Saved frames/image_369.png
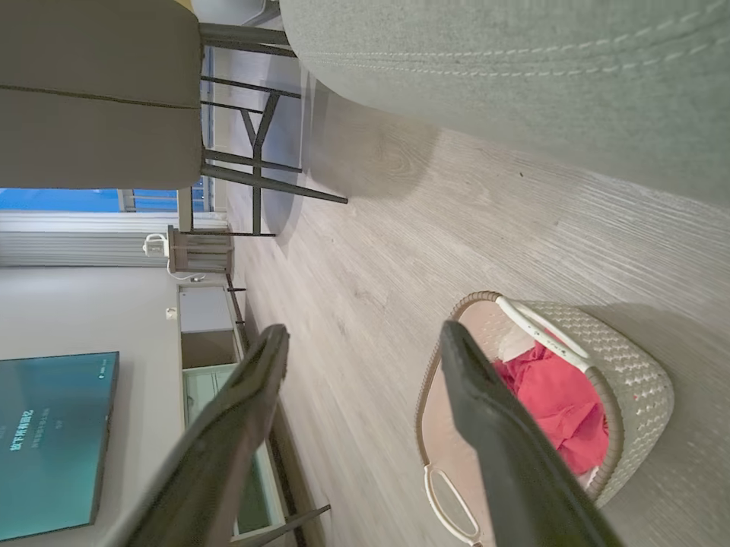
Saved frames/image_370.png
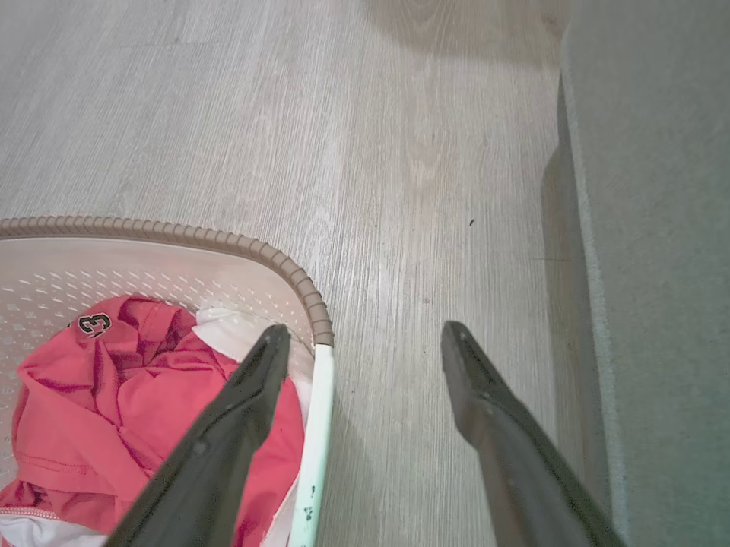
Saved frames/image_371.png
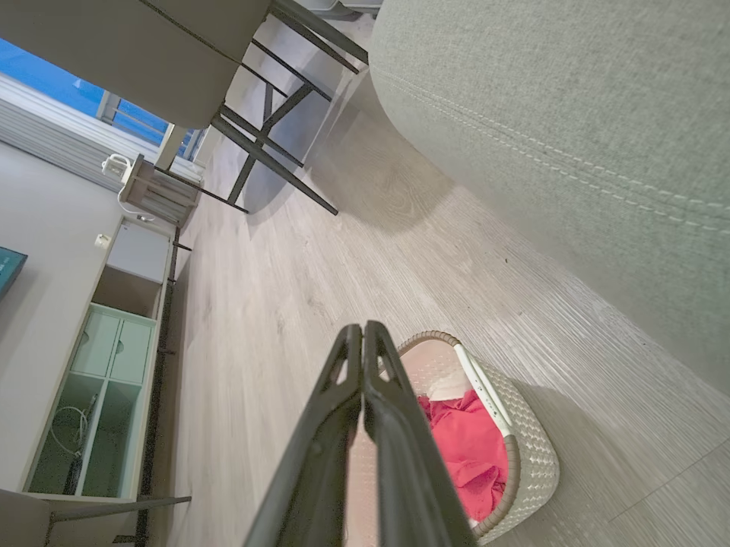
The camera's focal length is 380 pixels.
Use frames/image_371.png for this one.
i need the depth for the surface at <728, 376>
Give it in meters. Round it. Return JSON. {"result_m": 0.20}
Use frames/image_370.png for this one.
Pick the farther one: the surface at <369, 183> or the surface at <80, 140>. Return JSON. {"result": "surface at <80, 140>"}
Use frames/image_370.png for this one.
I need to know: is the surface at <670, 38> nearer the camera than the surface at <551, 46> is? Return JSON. {"result": true}
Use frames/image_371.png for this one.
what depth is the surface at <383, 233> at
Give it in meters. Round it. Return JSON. {"result_m": 0.86}
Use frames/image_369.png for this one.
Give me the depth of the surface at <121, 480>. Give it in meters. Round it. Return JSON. {"result_m": 1.73}
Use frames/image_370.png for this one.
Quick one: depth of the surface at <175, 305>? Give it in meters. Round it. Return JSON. {"result_m": 0.28}
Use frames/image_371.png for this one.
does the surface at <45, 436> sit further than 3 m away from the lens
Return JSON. {"result": false}
